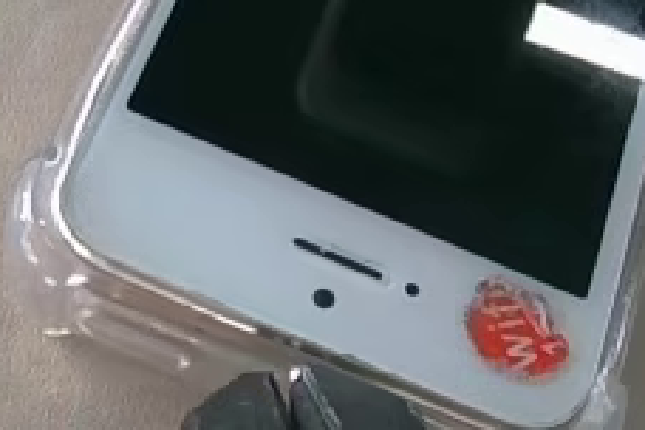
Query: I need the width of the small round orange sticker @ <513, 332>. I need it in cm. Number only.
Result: 1.1
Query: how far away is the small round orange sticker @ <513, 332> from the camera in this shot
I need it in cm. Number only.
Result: 11.0
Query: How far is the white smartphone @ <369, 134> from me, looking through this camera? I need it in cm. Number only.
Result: 11.7
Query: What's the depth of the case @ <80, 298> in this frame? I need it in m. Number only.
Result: 0.110
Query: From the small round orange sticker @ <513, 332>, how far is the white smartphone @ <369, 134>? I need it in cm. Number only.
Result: 2.6
